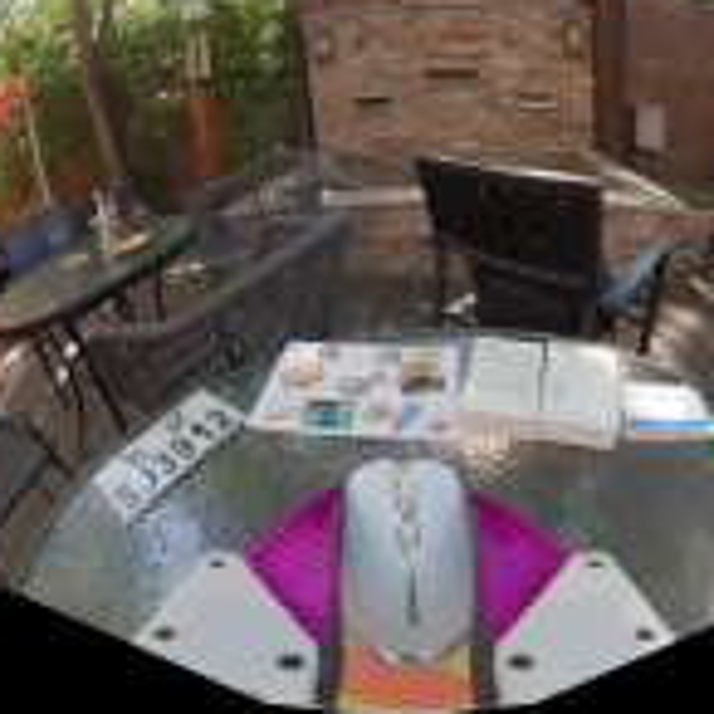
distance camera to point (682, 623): 183 millimetres
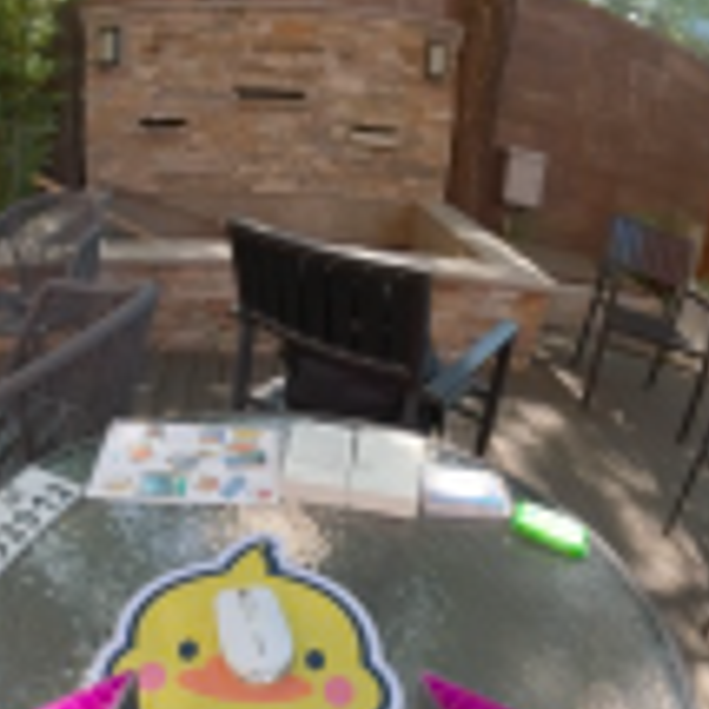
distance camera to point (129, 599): 446 millimetres
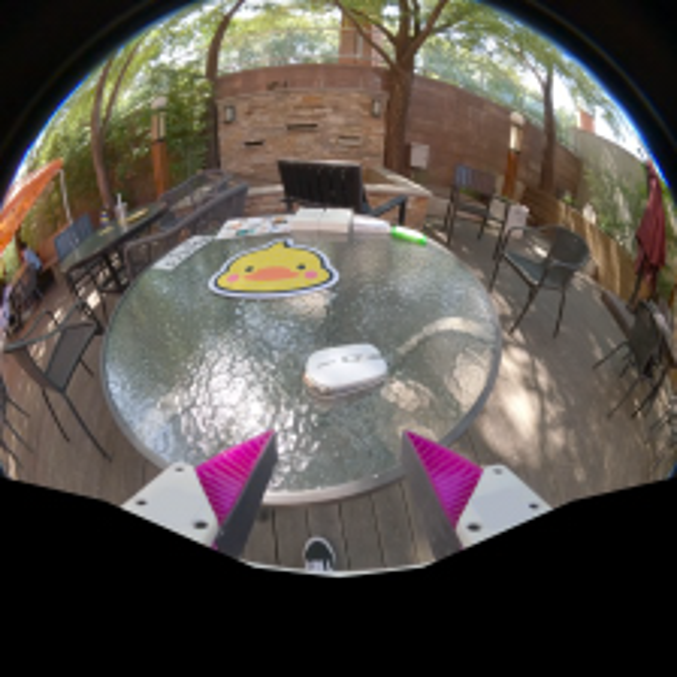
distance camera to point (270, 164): 3412 millimetres
